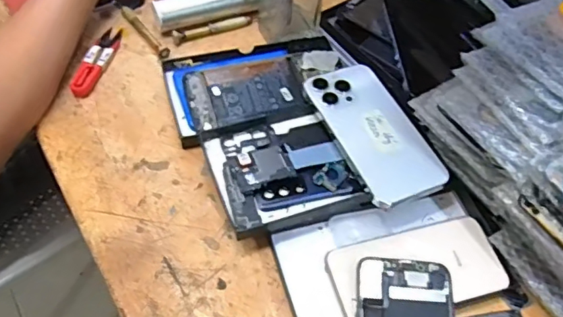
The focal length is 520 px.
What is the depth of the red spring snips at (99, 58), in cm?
53.0
